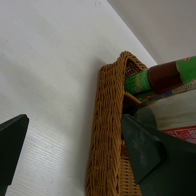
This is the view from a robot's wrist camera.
### How far should I advance the hand so its fingertips are level with the sauce bottle seen at 167,75, in inches?
~4.3 in

### I'm aiming for the sauce bottle seen at 167,75: left or right from here?
Right

